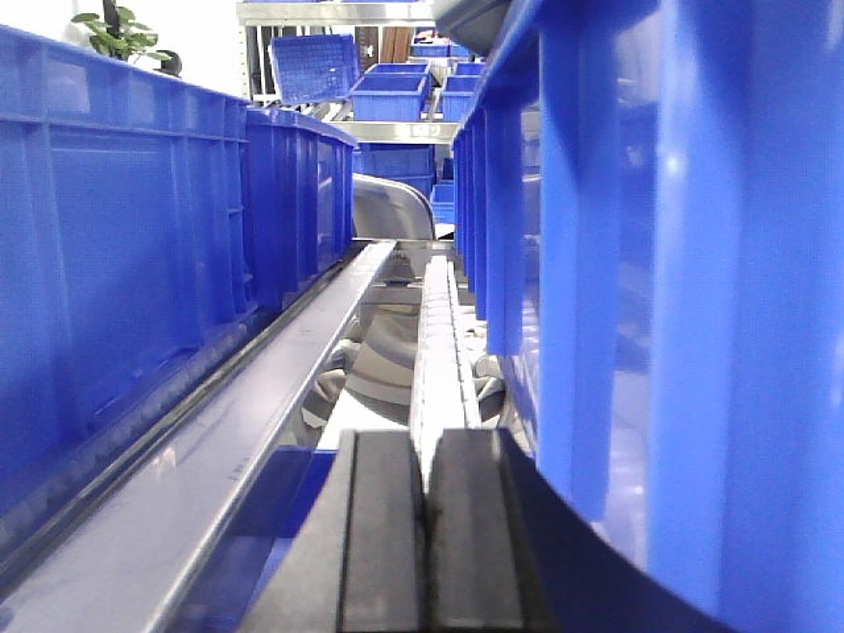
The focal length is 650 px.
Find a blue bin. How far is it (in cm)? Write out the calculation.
Position in the image: (297, 161)
Edges: (293, 298), (301, 115)
Size in the image = √((301 − 293)² + (298 − 115)²) = 183 px
Real size ≈ 17.0 cm
Distance = focal length × real size / size in the image = 650 × 17.0 / 183 = 60.4 cm
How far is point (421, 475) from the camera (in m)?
0.096
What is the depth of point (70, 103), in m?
0.258
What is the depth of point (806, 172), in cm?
10.8
